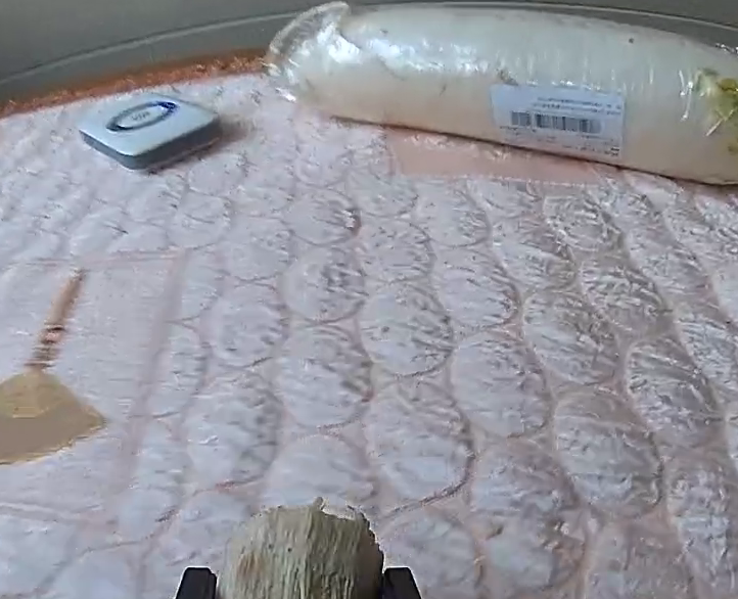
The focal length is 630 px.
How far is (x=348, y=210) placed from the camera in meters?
0.275

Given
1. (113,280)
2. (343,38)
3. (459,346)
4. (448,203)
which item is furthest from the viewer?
(343,38)

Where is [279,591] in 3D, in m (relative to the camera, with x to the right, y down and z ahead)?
(-0.014, 0.049, 0.097)

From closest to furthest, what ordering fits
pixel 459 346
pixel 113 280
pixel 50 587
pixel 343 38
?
1. pixel 50 587
2. pixel 459 346
3. pixel 113 280
4. pixel 343 38

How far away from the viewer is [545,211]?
26.7 centimetres

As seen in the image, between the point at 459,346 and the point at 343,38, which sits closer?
the point at 459,346

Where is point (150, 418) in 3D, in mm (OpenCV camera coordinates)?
(-69, 37, 190)

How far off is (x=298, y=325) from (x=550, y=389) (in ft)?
0.290

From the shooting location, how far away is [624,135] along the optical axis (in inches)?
10.53

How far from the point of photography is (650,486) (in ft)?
0.518

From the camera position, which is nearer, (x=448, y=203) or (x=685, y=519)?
(x=685, y=519)

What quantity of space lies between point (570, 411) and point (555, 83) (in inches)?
6.21

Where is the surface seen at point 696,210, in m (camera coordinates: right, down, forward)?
(0.151, -0.047, 0.263)

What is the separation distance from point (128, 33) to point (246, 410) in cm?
58.9

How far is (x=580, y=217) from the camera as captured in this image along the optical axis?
26.1 centimetres

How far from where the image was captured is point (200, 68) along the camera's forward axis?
1.531 feet

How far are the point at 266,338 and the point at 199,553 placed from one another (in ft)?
0.271

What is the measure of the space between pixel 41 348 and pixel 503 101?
22.5cm

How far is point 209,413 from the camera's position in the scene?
18.9cm

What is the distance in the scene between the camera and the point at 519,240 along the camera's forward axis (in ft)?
0.812

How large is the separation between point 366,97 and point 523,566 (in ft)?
0.788

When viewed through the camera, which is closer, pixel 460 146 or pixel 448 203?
pixel 448 203

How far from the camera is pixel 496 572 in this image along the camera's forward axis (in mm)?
142
